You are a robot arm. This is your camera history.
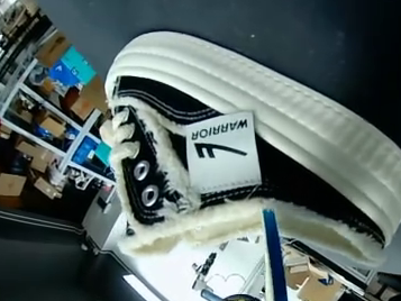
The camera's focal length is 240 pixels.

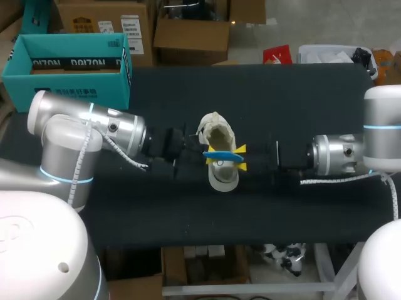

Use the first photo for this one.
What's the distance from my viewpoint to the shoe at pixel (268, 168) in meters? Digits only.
0.10
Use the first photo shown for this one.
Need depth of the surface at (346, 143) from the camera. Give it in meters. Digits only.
0.09
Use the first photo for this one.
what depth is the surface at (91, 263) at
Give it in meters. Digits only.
3.90
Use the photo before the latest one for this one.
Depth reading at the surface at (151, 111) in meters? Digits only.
0.14
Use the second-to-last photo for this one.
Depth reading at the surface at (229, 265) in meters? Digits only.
2.98
